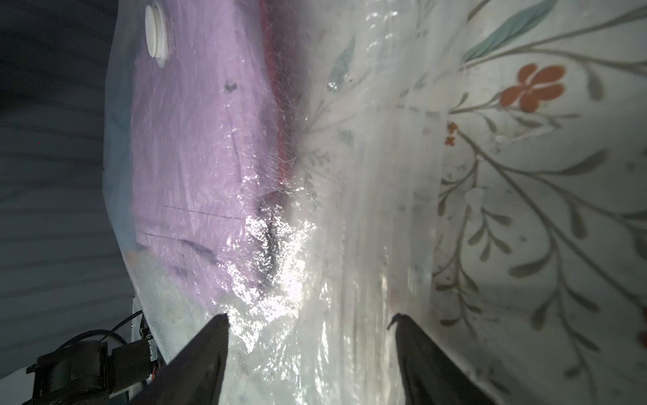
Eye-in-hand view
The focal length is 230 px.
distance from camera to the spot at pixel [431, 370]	7 cm
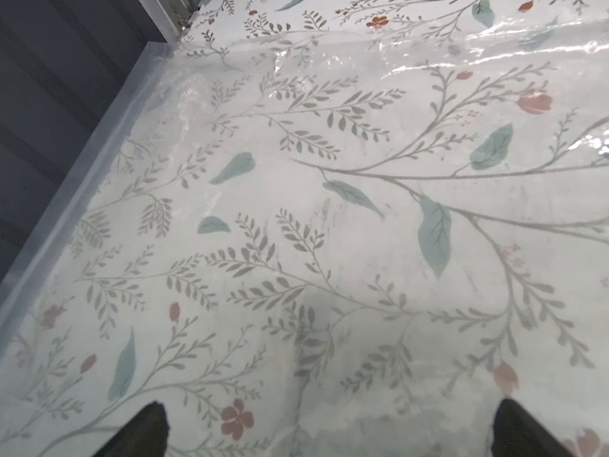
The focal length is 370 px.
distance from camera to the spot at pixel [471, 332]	14 cm
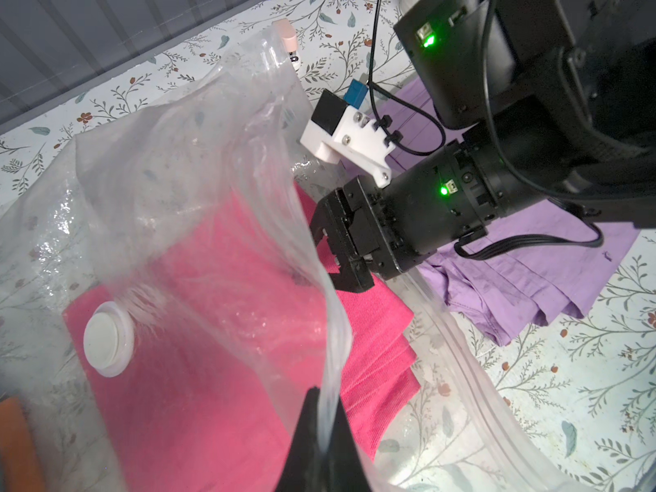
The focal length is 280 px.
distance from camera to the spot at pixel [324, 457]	7 cm
